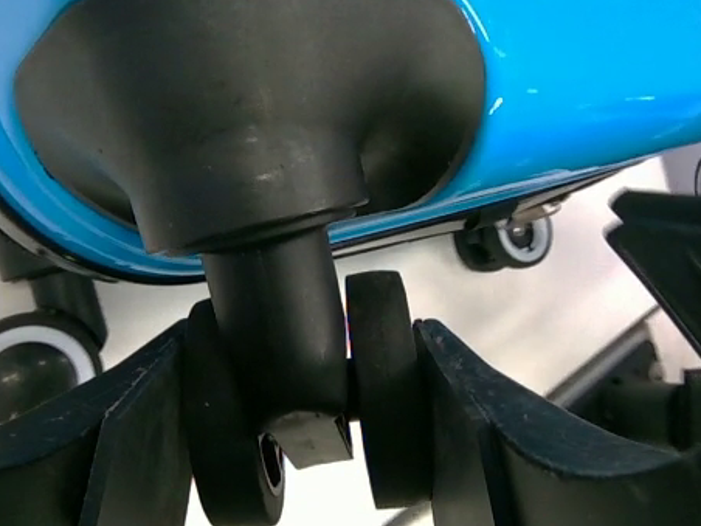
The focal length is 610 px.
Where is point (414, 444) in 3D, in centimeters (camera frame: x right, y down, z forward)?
(1.2, 3.6, 11.6)

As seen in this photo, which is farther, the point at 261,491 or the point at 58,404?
the point at 261,491

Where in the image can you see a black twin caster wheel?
(377, 407)

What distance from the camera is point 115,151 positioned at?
0.092 meters

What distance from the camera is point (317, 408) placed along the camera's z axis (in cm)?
10.9

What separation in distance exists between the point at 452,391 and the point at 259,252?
0.132ft

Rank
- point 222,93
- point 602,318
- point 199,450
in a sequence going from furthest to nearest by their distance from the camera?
point 602,318
point 199,450
point 222,93

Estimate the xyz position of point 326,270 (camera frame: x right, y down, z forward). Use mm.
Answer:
(-5, 1, 109)

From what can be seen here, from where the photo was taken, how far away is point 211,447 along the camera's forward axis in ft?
0.361

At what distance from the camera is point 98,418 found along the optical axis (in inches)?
3.14

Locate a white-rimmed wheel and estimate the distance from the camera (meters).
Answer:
(22, 370), 0.241 meters

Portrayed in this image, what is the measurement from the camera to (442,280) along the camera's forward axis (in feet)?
1.487

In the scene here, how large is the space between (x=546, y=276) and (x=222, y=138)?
49.4 centimetres

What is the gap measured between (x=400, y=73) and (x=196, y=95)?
3.7cm

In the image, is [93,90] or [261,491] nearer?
[93,90]

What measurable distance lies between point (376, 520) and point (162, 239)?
34.0 centimetres

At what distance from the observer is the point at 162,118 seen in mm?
86

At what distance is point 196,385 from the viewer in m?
0.112

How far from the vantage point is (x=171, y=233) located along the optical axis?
0.094 m
